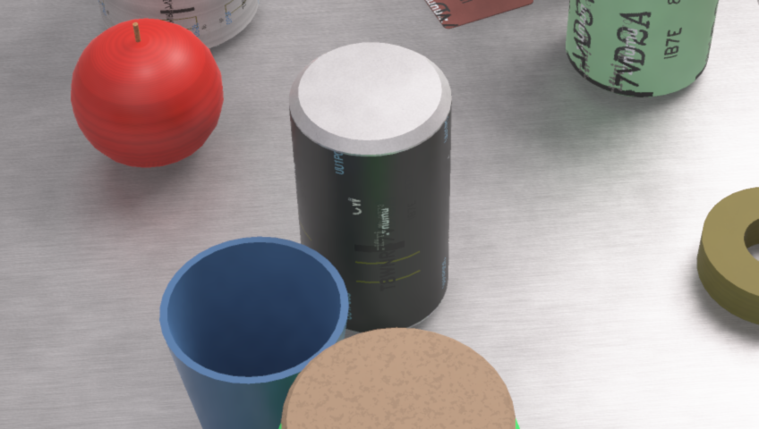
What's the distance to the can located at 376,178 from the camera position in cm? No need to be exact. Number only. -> 62
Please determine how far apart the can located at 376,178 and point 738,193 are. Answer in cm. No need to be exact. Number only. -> 20
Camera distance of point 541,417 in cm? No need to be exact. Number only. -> 67
